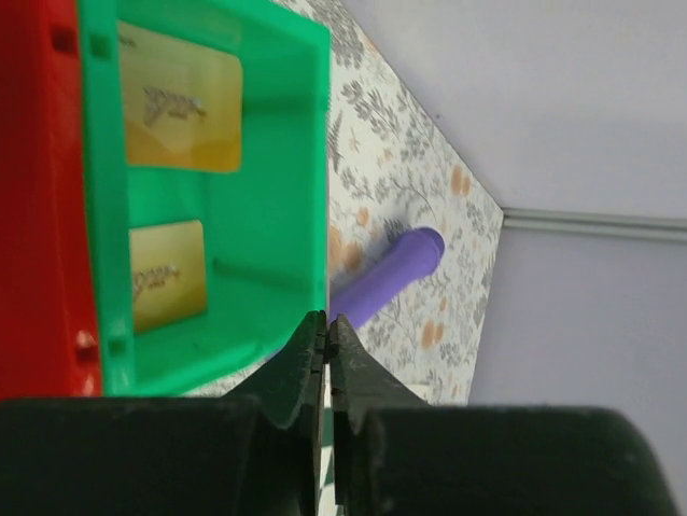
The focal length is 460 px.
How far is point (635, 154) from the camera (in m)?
0.496
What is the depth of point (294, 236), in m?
0.234
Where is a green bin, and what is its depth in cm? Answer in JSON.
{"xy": [258, 207], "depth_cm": 24.3}
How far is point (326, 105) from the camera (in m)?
0.218
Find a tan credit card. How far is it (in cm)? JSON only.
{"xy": [180, 75], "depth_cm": 20.5}
